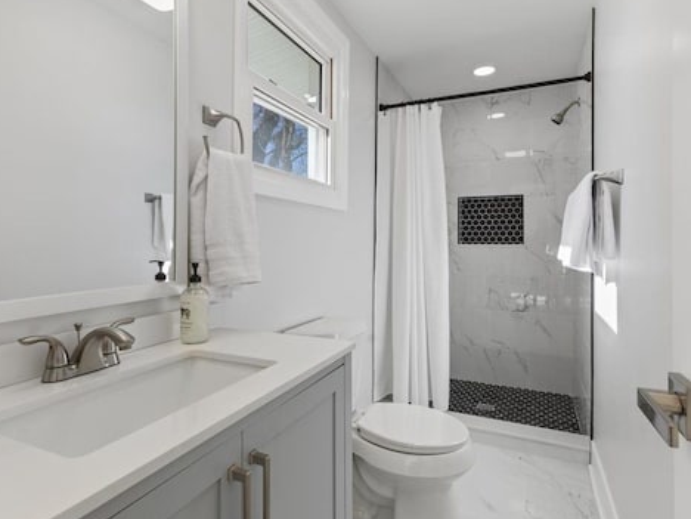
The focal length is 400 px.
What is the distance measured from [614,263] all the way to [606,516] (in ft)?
3.48

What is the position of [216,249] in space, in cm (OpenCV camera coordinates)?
(-39, -3, 120)

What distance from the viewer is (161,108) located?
1132 mm

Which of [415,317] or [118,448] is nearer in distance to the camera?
[118,448]

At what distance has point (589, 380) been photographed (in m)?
2.30

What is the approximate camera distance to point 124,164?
1.05 meters

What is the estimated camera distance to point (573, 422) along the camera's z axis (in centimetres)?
261

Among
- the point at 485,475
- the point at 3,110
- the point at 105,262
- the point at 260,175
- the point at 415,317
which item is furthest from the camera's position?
the point at 415,317

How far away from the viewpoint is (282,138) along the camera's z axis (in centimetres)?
177

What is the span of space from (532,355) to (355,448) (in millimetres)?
2192

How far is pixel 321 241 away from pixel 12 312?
130 cm

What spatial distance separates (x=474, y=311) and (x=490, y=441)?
1.15m

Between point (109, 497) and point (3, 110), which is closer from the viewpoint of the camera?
point (109, 497)

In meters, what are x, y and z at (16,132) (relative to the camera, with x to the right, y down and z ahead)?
(-0.69, -0.27, 0.84)

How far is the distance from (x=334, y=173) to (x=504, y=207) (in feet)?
5.74

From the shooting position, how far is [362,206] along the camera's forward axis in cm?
248

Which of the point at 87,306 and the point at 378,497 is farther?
the point at 378,497

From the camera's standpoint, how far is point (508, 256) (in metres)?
3.23

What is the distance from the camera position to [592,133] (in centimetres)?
218

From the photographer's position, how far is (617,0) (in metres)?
1.52

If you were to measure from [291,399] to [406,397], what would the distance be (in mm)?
1850

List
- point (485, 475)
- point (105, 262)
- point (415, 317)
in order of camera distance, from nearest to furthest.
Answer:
point (105, 262) < point (485, 475) < point (415, 317)

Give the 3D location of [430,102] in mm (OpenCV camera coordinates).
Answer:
(546, -1011, 2546)
